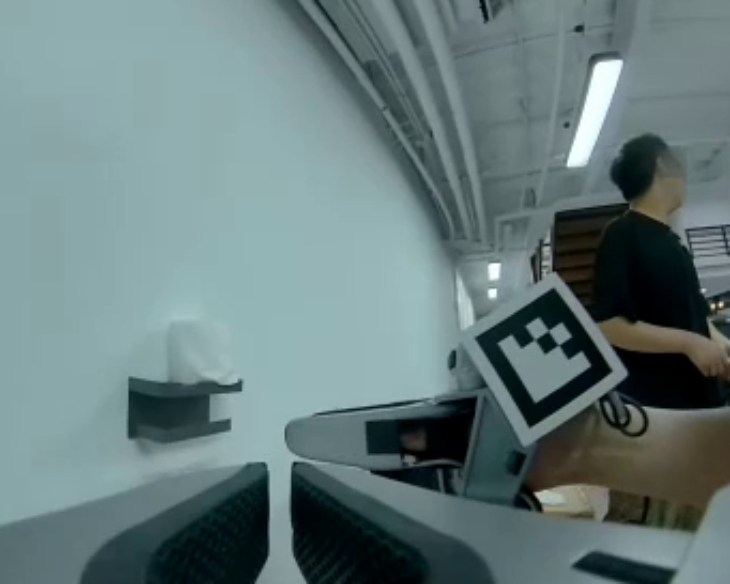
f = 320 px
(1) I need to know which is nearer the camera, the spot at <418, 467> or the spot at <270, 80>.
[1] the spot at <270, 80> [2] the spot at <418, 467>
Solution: [2]
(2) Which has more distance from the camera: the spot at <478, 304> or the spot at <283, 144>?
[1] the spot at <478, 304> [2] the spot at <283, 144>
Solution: [1]
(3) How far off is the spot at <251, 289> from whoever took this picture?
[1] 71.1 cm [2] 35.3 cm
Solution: [1]
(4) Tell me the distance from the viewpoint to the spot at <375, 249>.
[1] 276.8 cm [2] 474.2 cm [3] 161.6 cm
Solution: [3]
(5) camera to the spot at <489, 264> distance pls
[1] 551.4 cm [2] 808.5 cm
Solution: [1]
